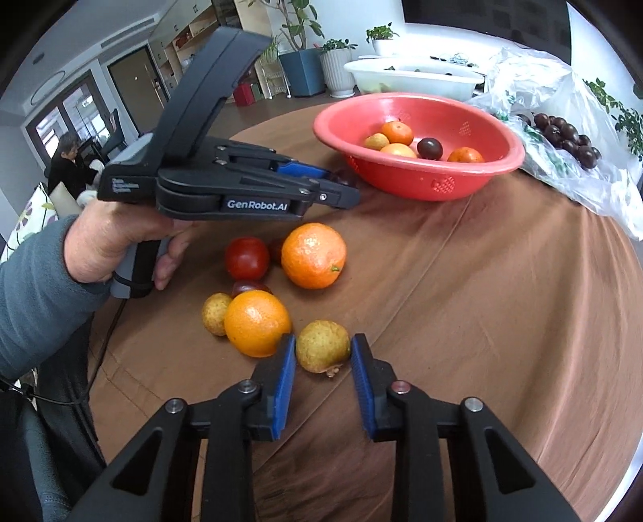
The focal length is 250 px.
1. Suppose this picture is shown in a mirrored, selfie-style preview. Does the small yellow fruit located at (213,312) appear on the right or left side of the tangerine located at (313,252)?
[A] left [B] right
[B]
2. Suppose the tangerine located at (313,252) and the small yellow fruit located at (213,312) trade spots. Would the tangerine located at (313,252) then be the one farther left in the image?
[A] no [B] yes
[B]
